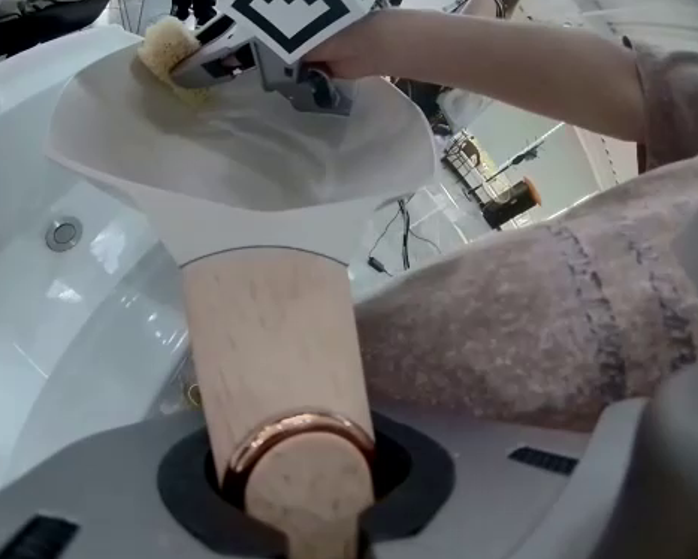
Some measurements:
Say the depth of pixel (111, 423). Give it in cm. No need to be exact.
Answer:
8 centimeters
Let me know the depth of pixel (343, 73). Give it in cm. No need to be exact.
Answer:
15 centimeters
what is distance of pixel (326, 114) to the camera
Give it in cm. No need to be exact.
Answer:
20 centimeters
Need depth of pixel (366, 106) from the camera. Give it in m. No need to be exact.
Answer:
0.18 meters
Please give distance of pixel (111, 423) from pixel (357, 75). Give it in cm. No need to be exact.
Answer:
31 centimeters
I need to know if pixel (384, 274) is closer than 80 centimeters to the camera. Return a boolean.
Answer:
false
